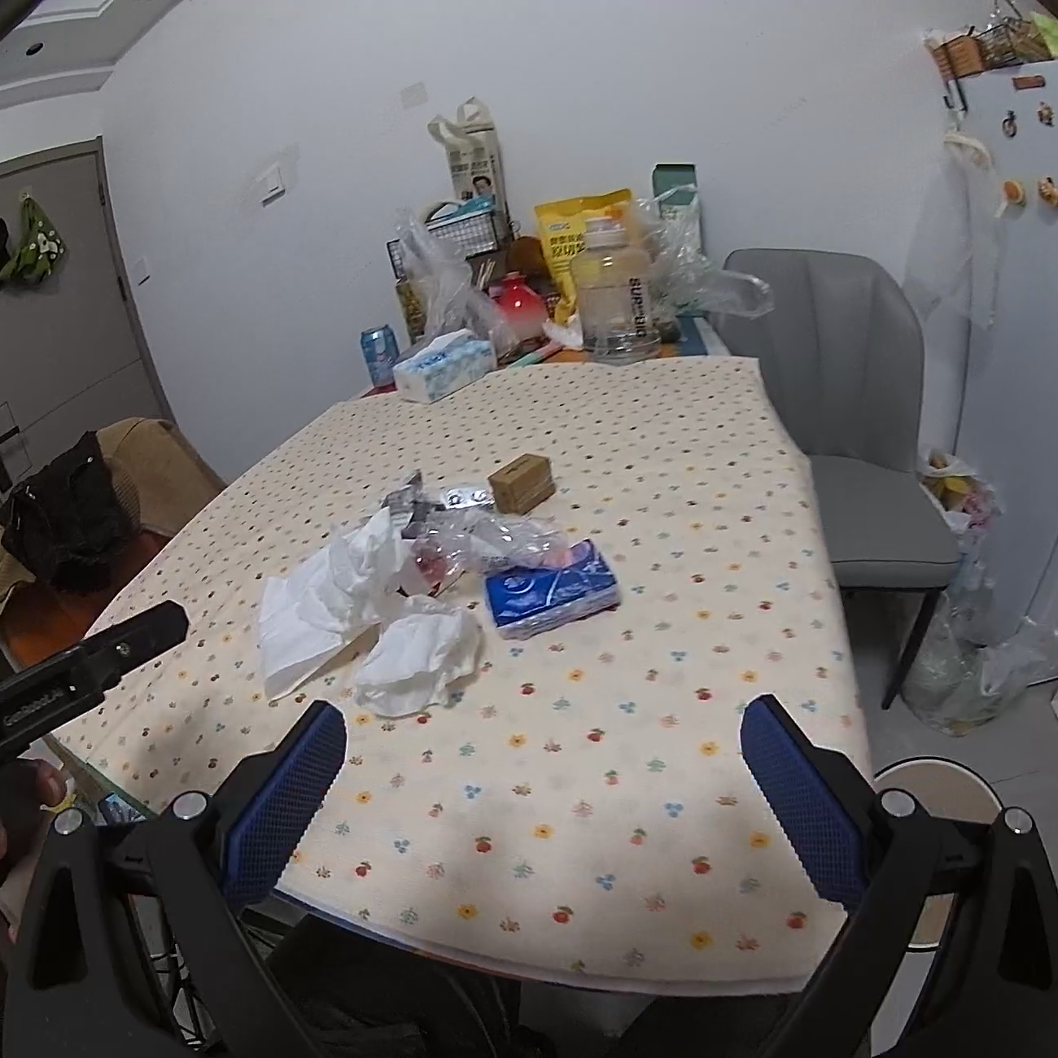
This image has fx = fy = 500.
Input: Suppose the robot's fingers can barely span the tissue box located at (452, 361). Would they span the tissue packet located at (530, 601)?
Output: yes
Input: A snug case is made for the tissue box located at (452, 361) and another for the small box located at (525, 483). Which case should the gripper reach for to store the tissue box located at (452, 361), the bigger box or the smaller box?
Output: the bigger box
